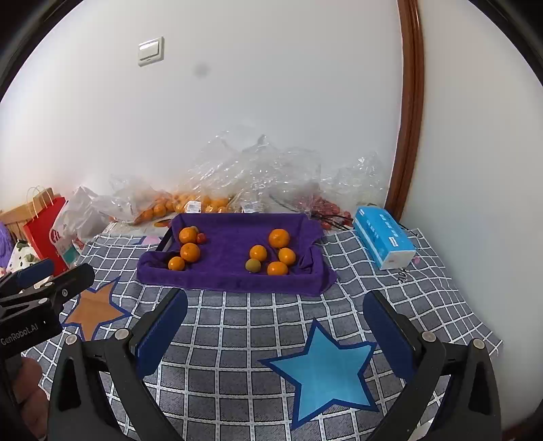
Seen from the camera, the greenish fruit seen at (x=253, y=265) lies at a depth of 15 inches.
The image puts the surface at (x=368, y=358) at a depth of 9 inches.
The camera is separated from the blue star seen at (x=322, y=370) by 9 inches.
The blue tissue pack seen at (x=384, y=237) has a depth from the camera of 15 inches.
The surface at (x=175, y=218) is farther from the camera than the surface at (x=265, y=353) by 9 inches.
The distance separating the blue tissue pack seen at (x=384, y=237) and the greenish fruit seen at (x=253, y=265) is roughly 10 inches.
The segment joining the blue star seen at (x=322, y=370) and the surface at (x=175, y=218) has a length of 18 inches.
